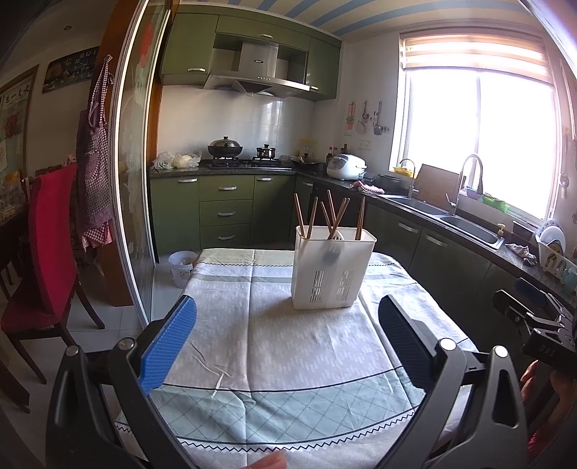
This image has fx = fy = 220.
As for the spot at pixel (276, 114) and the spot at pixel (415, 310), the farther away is the spot at pixel (276, 114).
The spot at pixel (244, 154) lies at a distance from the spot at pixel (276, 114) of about 0.60 m.
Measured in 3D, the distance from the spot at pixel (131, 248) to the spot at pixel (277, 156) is 1.89 m.
